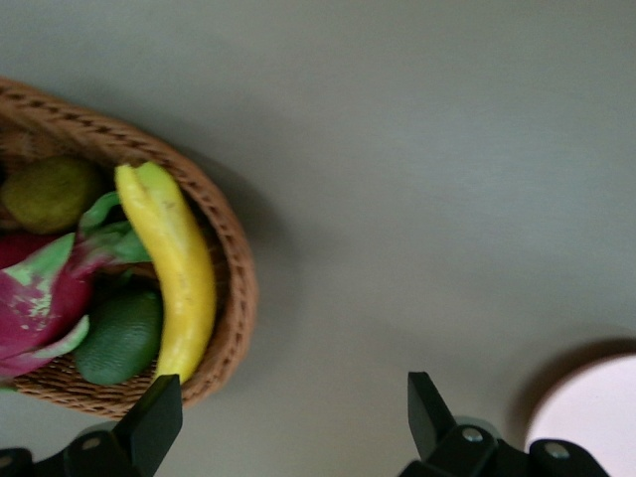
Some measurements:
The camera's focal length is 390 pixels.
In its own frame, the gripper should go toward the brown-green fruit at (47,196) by 190 mm to the left and 78 mm up.
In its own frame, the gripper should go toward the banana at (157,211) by 98 mm to the left and 68 mm up.
